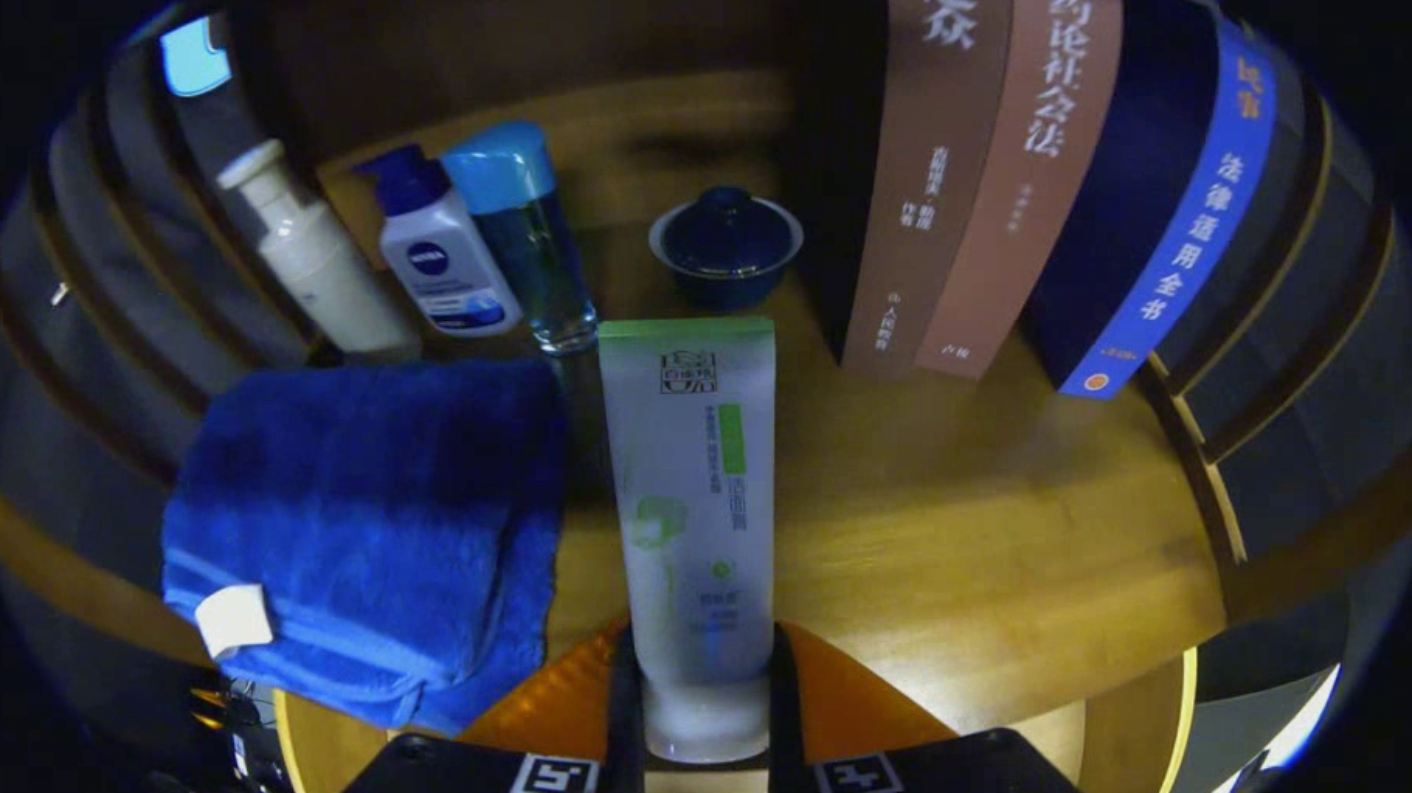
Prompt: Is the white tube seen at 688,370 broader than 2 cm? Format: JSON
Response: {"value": true}

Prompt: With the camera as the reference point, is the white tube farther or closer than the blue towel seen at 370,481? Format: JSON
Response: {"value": "closer"}

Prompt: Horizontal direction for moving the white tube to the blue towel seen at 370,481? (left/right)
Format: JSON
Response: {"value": "left"}

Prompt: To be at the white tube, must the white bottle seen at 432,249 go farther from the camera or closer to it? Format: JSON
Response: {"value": "closer"}

